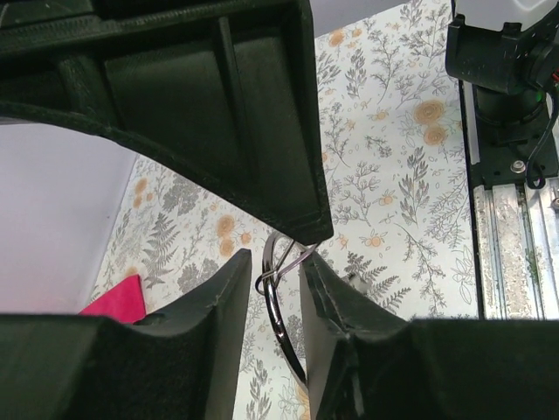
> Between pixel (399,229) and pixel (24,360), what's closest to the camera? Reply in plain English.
Pixel (24,360).
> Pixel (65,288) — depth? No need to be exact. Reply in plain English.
That's 27 inches.
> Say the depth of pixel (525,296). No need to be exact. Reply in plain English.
Pixel (525,296) sits about 13 inches away.
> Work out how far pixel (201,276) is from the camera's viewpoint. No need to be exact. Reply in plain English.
About 22 inches.
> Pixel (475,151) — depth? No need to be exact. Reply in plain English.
Close to 16 inches.
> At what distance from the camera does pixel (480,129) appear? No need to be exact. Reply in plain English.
Its depth is about 16 inches.
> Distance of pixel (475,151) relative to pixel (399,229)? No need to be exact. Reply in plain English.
Estimated: 5 inches.
